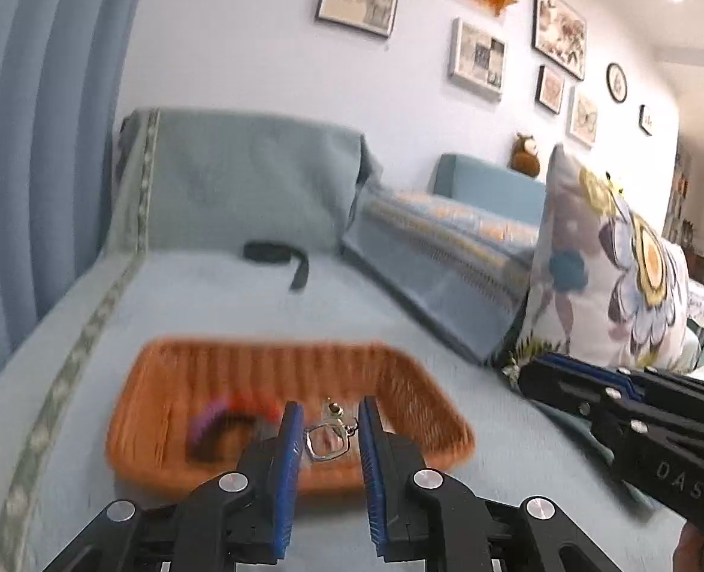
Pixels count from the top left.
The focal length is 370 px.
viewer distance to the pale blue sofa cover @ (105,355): 40.4 centimetres.
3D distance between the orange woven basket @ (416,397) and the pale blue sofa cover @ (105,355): 39.9 centimetres.
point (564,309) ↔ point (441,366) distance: 21.2 centimetres.
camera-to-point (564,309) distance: 47.1 centimetres.
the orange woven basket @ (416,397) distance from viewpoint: 36.2 centimetres.
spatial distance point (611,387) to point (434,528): 11.2 centimetres.
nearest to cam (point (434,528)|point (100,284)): Point (434,528).
